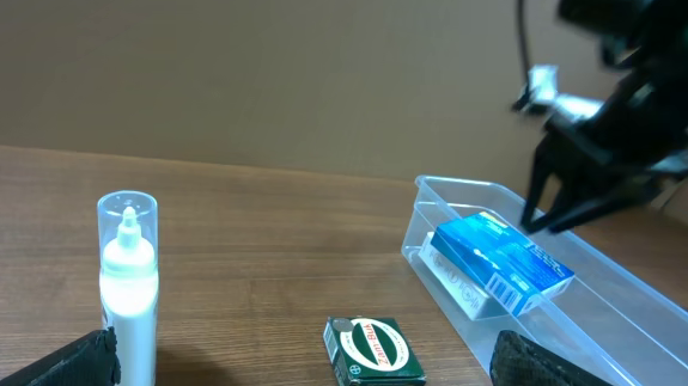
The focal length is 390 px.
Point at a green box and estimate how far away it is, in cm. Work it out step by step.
Pixel: (376, 367)
Opposite edges: (330, 360), (414, 355)
Apparent size = √((414 − 330)² + (360 − 355)²) = 84 px
Real size ≈ 6.5 cm
Distance from the camera = focal length × real size / apparent size = 390 × 6.5 / 84 = 30.2 cm
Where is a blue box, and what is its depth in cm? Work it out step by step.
Pixel: (506, 264)
Opposite edges: (447, 222), (547, 296)
Apparent size = √((547 − 447)² + (296 − 222)²) = 124 px
Real size ≈ 11.1 cm
Distance from the camera = focal length × real size / apparent size = 390 × 11.1 / 124 = 34.9 cm
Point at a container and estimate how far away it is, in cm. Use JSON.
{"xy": [610, 325], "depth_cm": 35.6}
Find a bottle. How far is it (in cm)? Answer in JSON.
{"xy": [127, 207], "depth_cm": 19.5}
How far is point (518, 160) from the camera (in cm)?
74.0
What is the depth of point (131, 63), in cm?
50.9
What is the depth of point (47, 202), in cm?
43.3
